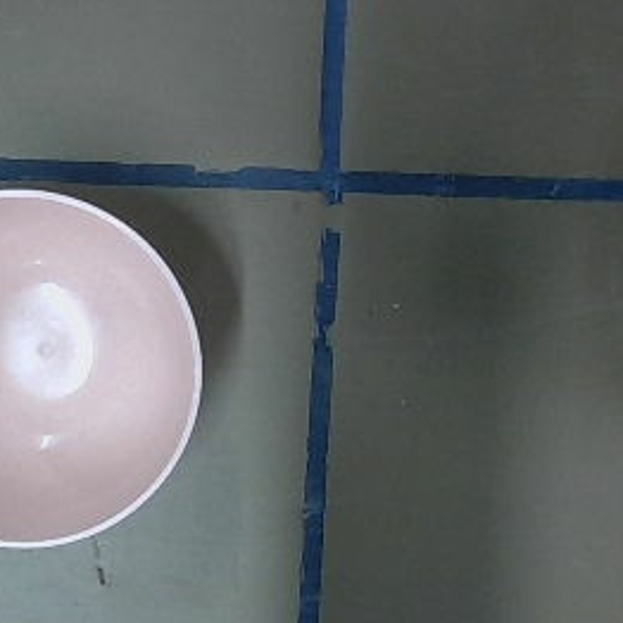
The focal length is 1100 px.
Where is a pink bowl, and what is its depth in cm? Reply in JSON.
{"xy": [20, 360], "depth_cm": 50.7}
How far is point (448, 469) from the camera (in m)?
0.522
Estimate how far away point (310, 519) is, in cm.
52.6
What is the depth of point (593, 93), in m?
0.496
